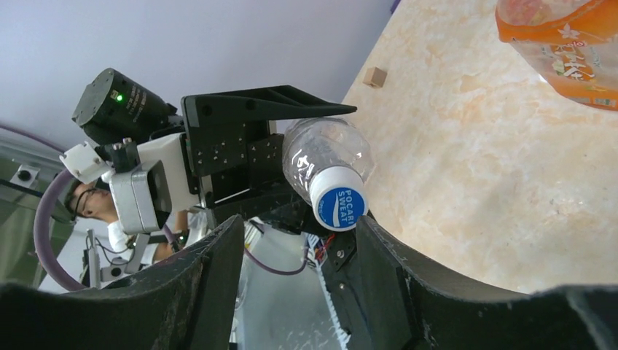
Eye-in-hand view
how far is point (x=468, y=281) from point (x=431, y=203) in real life Somewhere around 36.9 cm.
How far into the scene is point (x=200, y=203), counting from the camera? 25.8 cm.
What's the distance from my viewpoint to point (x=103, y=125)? Roughly 25.3 cm from the viewpoint.
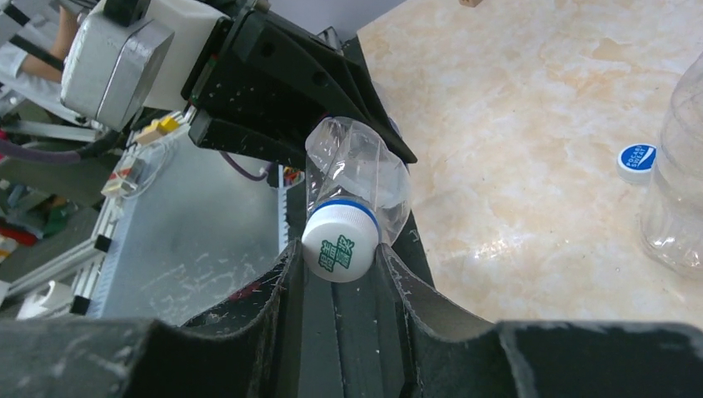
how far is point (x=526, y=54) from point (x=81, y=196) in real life Somewhere around 216.2 cm.
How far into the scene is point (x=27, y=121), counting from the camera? 232.5 cm.
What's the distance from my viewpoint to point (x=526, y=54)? Roughly 41.5 cm from the viewpoint.
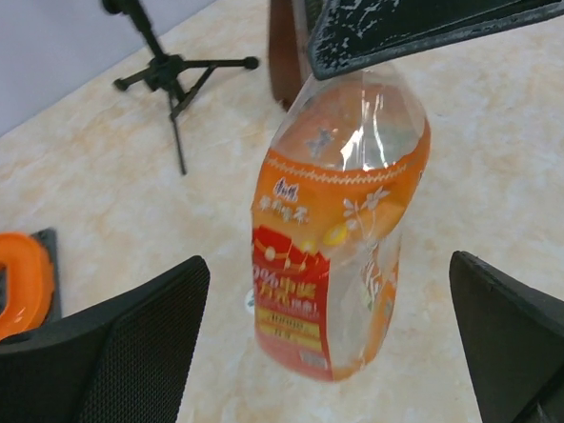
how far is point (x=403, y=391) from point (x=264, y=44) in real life Somewhere around 47.4 cm.
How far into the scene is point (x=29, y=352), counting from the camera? 6.5 cm.
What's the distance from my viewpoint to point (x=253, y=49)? Roughly 57.9 cm from the viewpoint.
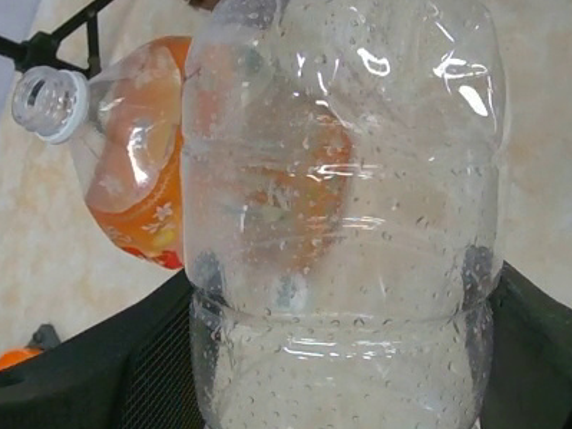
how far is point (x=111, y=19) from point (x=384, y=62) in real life Somewhere around 53.4 cm.
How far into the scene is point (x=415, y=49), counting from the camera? 9.2 cm.
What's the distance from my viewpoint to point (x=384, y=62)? Roughly 9.1 cm from the viewpoint.
